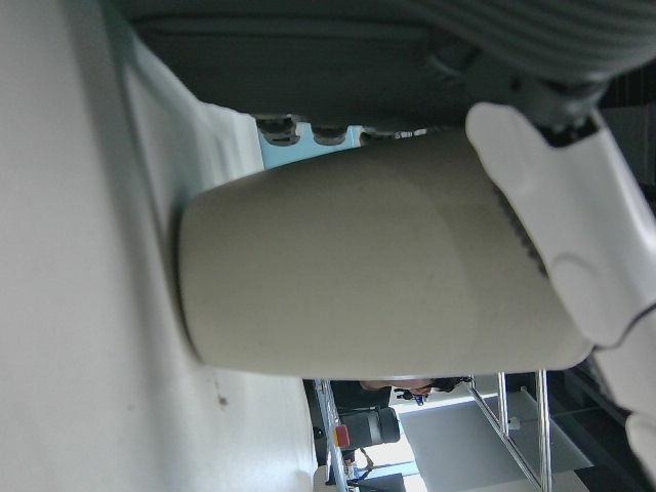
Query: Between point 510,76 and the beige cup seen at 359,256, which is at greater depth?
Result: beige cup seen at 359,256
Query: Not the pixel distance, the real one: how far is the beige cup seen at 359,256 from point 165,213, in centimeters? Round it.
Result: 6
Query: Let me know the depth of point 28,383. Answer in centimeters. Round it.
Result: 6
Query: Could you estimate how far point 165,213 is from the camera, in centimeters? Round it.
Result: 13
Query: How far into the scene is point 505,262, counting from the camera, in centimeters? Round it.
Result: 10
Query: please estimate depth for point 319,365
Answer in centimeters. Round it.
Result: 12
